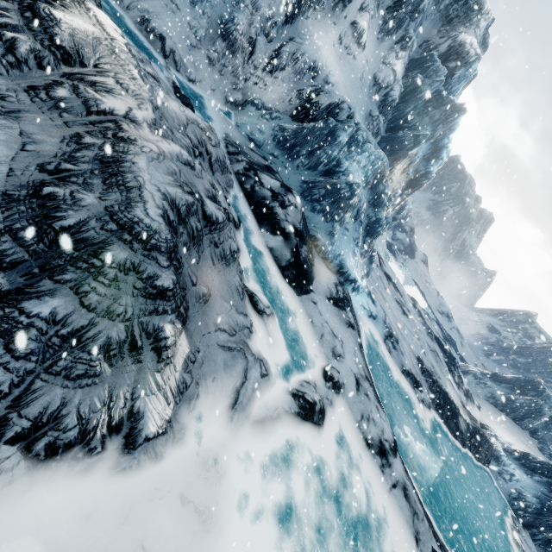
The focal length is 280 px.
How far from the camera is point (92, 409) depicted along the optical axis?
3436 mm

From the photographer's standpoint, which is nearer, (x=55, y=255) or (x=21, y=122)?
(x=55, y=255)

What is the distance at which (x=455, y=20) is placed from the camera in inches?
1171

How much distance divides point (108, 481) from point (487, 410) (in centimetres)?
4049

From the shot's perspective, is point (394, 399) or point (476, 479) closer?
point (394, 399)

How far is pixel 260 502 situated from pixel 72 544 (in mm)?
3221

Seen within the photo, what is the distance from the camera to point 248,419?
5.61m

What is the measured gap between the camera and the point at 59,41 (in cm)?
476

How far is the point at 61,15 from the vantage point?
4.87 metres

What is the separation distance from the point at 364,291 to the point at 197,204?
1394 centimetres

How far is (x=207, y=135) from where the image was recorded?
9.01 meters

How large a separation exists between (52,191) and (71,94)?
2.25 meters

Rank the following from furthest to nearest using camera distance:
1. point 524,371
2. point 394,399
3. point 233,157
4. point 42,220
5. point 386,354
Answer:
point 524,371 > point 386,354 > point 394,399 > point 233,157 > point 42,220

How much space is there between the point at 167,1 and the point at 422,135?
24.4 m

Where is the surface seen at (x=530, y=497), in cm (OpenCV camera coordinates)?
(1989, 1732, 2161)

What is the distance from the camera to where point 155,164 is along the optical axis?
4871 millimetres

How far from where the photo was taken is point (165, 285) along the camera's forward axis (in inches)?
167

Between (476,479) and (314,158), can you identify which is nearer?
(314,158)

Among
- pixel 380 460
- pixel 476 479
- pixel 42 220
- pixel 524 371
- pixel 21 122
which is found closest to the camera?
pixel 42 220

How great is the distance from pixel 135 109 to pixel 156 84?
12.0 ft

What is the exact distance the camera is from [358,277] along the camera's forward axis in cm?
1652

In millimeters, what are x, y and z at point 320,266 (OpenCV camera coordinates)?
(1965, -401, 12211)

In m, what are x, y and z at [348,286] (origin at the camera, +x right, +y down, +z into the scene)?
(4.00, 0.59, 15.13)
